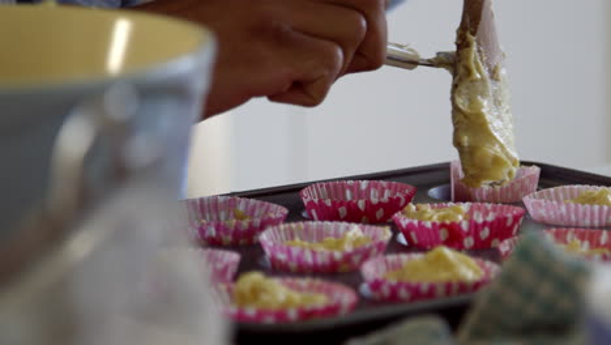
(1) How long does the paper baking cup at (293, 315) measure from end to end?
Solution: About 6.8 cm, I think.
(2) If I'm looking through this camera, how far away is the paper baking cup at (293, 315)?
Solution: Estimated at 76.8 cm.
